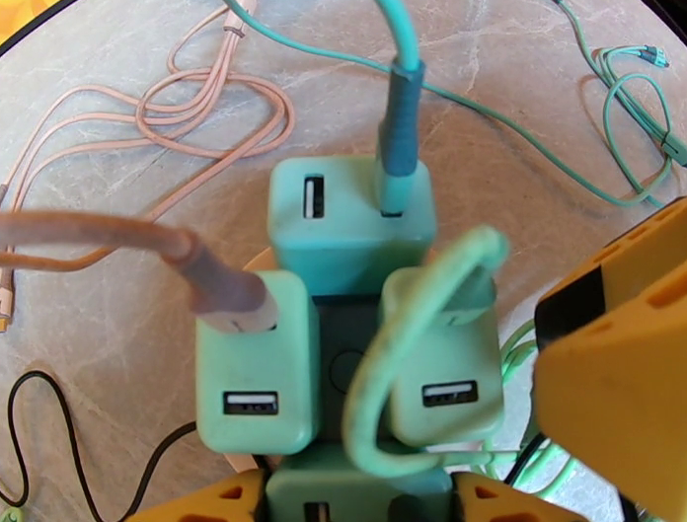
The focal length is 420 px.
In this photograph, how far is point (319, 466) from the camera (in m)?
0.08

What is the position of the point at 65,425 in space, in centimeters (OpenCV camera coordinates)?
(-12.6, 7.2, 14.3)

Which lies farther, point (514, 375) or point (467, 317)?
point (514, 375)

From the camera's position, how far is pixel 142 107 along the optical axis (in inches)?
7.52

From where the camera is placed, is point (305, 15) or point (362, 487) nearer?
point (362, 487)

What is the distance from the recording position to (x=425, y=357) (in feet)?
0.28

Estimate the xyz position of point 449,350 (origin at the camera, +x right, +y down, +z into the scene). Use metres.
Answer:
(0.023, 0.019, 0.086)

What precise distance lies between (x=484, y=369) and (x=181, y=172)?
160mm

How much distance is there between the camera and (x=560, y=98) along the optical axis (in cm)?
20.9

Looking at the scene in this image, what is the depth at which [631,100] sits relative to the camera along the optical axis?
0.686ft

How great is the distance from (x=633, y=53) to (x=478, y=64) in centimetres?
16.7

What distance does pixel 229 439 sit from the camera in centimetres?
7.9

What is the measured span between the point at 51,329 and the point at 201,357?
0.429ft

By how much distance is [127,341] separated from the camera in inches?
6.17

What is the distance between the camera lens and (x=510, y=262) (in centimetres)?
17.4

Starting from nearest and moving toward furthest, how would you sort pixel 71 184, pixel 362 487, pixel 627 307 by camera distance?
pixel 627 307 → pixel 362 487 → pixel 71 184

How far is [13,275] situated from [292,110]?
0.565ft

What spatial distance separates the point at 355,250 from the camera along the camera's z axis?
94mm

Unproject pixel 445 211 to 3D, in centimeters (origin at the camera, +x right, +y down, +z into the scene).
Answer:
(4.5, -2.2, 18.0)

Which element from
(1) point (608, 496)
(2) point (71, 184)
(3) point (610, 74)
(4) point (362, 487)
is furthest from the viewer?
(3) point (610, 74)

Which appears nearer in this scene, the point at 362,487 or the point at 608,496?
the point at 362,487

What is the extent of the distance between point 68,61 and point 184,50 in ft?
0.33

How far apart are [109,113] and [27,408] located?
0.16m
